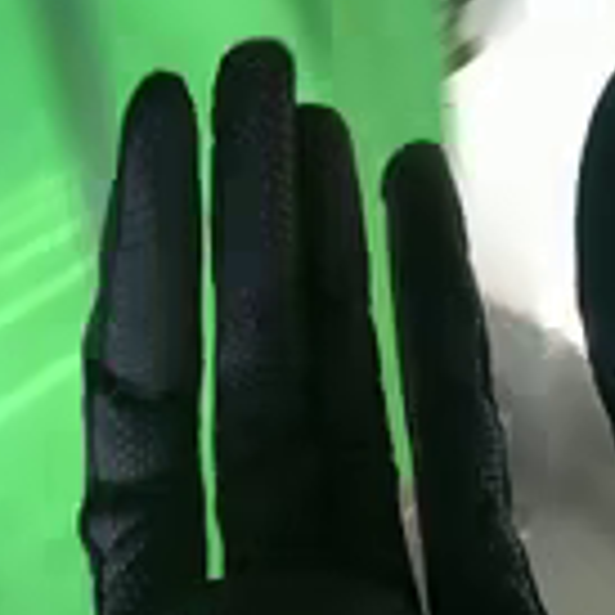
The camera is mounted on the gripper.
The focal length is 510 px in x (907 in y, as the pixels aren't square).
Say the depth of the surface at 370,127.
1.273 metres

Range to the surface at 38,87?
0.999 metres

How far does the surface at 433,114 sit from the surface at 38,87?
0.916 metres

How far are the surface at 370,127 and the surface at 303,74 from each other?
0.192 metres

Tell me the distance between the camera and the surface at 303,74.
1.198 metres

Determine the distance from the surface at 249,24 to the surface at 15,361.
0.620 metres

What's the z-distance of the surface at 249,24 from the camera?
1.152 metres

